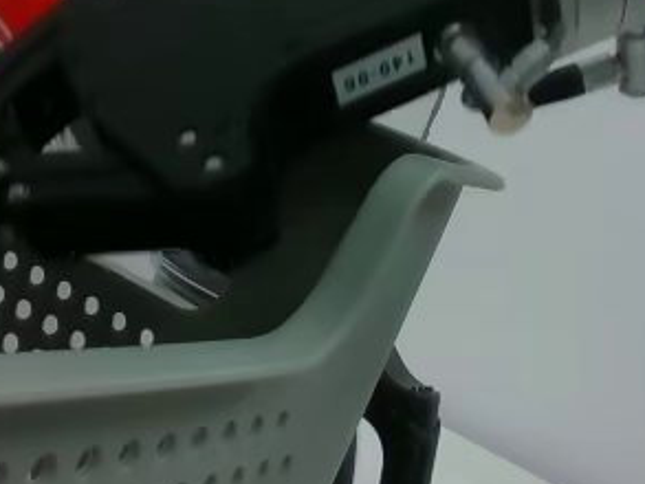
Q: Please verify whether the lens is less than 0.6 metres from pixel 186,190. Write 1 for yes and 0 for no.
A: 1
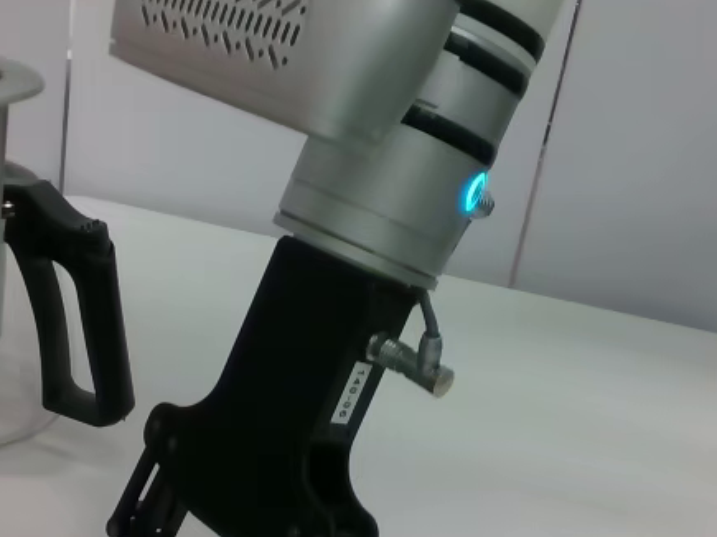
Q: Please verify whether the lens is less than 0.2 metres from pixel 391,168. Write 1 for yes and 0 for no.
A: 0
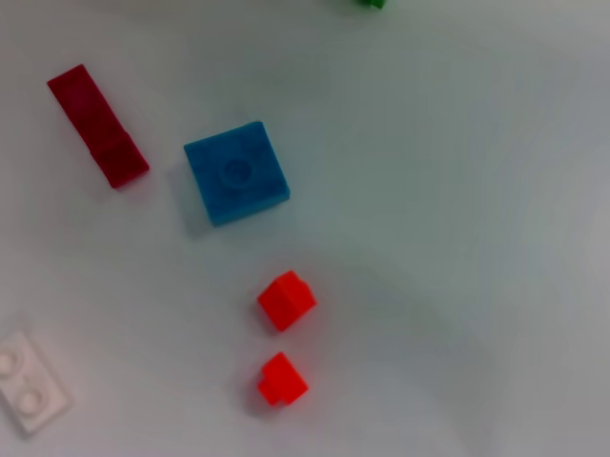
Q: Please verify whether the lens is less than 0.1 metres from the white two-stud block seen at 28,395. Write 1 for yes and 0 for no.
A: 0
